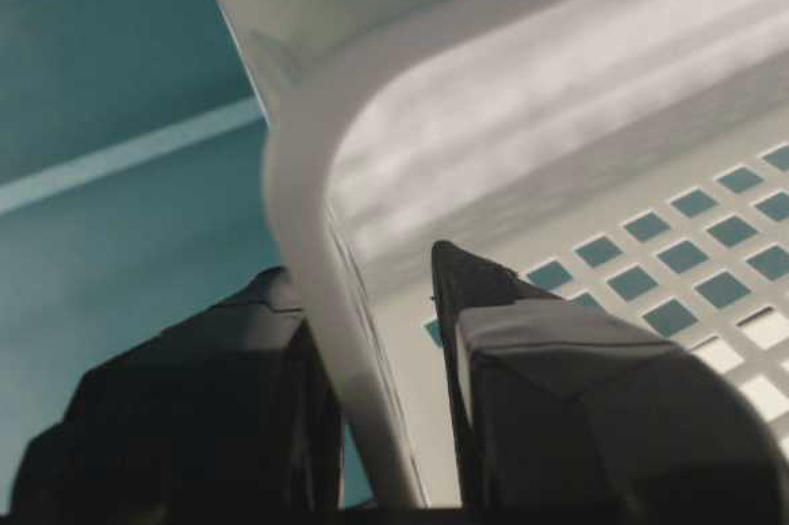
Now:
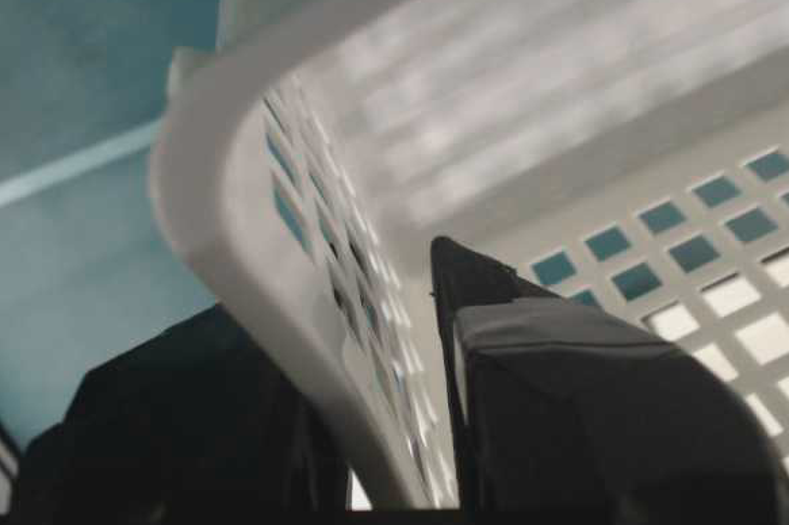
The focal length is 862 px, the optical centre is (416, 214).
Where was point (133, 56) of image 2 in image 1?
[19, 93]
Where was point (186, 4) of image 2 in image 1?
[93, 33]
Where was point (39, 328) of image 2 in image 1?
out of view
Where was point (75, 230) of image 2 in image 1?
out of view
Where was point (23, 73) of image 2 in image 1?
out of view
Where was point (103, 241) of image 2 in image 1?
out of view
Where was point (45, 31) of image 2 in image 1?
out of view
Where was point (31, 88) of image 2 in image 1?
out of view
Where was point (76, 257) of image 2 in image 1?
out of view
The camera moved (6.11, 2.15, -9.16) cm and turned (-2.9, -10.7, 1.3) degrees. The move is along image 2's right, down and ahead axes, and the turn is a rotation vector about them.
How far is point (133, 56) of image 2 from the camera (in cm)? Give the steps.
Match in image 1: (19, 93)
Lens distortion: small
Corrected for the turn = (19, 93) rotated by (2.9, 10.7, -1.3) degrees = (195, 64)
Shift in x = 195 - 133 = 62 px
Pixels from centre = 195 - 416 = -221 px
Depth = (focal length * move right - pixels from centre * move ahead) / shift = (862 * 6.11 - (-221) * (-9.16)) / 62 = (5266.82 - 2024.36) / 62 = 3242.46 / 62 = 52.3 cm
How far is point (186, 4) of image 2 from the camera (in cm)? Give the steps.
Match in image 1: (93, 33)
Lens distortion: small
Corrected for the turn = (93, 33) rotated by (2.9, 10.7, -1.3) degrees = (260, 3)
Shift in x = 260 - 186 = 74 px
Pixels from centre = 260 - 416 = -156 px
Depth = (focal length * move right - pixels from centre * move ahead) / shift = (862 * 6.11 - (-156) * (-9.16)) / 74 = (5266.82 - 1428.96) / 74 = 3837.86 / 74 = 51.9 cm
